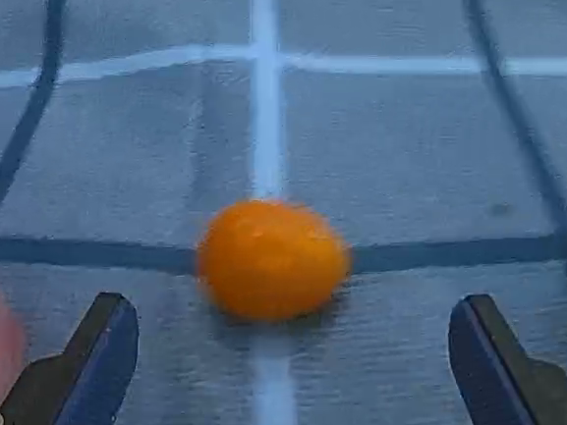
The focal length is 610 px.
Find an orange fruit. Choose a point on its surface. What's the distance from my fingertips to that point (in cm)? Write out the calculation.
Where the fingertips would meet: at (287, 306), depth ≈ 13.1 cm
Orange fruit: at (269, 262), depth ≈ 16.0 cm
Ahead = object depth − fingertip depth = 16.0 − 13.1 = 2.9 cm
Right of the fingertips ≈ -0.5 cm
Down from the fingertips ≈ -0.4 cm
Distance = √(ahead² + right² + down²) = √(2.9² + (-0.5)² + (-0.4)²) = 3.0 cm
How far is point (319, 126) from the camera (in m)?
0.233
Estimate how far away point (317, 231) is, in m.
0.169
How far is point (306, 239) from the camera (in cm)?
16.5
